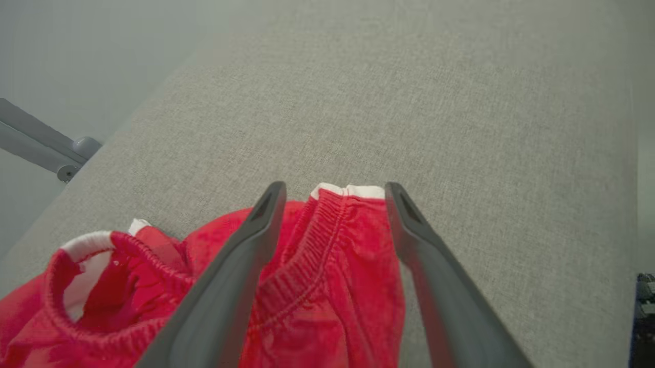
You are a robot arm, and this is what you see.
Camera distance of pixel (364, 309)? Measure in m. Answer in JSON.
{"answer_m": 0.118}
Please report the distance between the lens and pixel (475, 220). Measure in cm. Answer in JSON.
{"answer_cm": 16.2}
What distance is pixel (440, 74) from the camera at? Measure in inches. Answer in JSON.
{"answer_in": 8.7}
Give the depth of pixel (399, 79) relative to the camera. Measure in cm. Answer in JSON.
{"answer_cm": 22.5}
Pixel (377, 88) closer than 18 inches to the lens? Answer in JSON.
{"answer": true}
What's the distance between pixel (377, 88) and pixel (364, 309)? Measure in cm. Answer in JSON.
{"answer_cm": 17.8}
